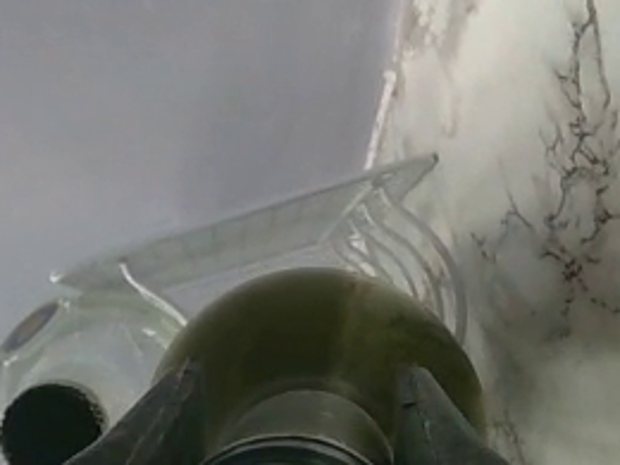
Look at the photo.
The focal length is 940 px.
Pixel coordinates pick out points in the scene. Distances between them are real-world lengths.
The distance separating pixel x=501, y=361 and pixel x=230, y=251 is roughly 110 millimetres.
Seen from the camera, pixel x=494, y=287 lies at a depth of 330 millimetres.
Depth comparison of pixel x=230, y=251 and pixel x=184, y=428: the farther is pixel x=230, y=251.
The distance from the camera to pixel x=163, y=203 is 504 millimetres.
